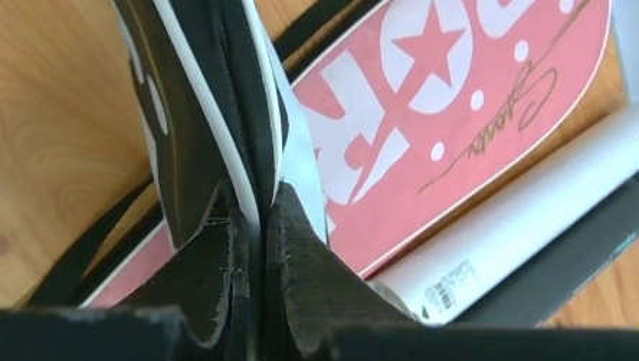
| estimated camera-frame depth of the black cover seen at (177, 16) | 116 millimetres |
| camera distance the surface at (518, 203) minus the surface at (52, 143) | 249 millimetres |
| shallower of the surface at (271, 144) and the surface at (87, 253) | the surface at (271, 144) |
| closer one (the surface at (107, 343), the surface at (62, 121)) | the surface at (107, 343) |
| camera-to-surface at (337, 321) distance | 76 millimetres |
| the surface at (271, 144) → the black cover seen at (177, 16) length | 31 millimetres |
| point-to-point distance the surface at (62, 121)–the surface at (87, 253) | 84 millimetres |
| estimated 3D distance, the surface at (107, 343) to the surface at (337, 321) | 46 millimetres |
